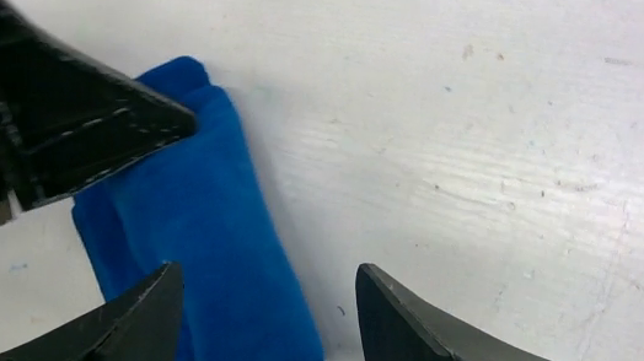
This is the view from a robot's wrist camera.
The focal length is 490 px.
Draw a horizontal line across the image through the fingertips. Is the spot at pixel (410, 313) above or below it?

below

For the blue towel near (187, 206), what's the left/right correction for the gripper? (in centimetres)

left: 3.8cm

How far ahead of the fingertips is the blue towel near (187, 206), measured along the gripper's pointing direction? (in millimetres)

63mm

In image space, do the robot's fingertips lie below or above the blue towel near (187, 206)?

below

